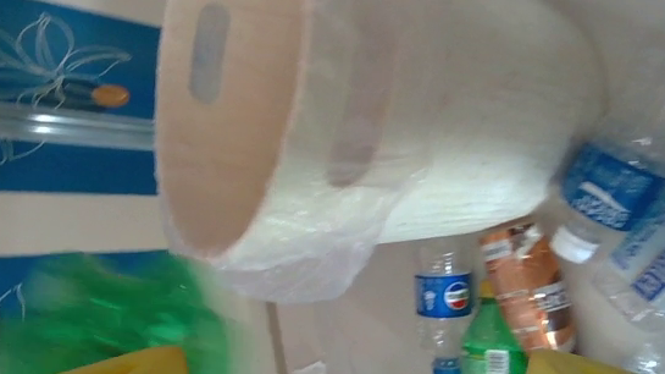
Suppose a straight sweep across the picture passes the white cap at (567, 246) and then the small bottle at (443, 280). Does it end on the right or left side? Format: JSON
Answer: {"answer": "left"}
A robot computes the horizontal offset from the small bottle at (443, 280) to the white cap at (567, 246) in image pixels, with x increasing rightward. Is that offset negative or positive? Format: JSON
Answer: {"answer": "positive"}
